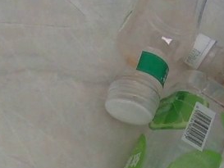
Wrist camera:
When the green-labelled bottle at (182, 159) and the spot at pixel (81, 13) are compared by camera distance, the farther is the spot at pixel (81, 13).
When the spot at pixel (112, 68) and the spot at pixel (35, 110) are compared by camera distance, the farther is the spot at pixel (112, 68).
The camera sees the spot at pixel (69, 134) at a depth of 26 cm.
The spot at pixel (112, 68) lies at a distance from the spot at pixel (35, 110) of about 8 cm.
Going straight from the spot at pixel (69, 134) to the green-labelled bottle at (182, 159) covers 9 cm.
